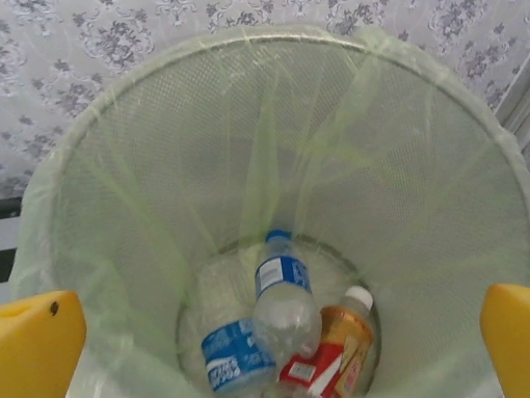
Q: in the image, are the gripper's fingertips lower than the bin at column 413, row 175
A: Yes.
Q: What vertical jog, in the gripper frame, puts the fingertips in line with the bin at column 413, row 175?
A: Down: 7.7cm.
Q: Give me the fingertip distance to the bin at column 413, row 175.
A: 24.4cm.
